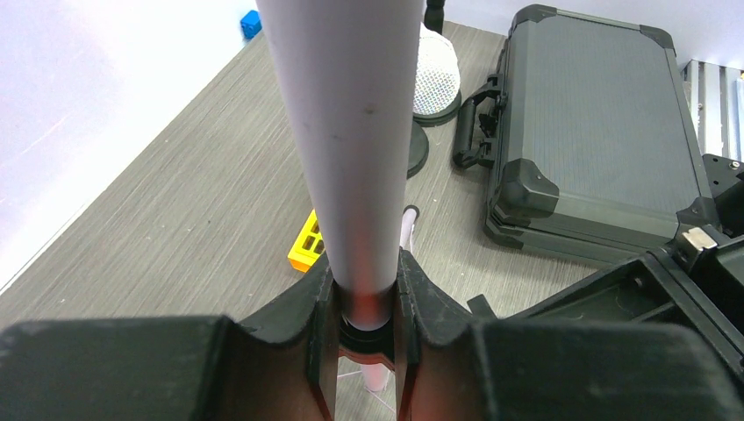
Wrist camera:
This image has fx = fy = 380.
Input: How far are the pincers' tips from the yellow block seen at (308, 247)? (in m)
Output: 0.290
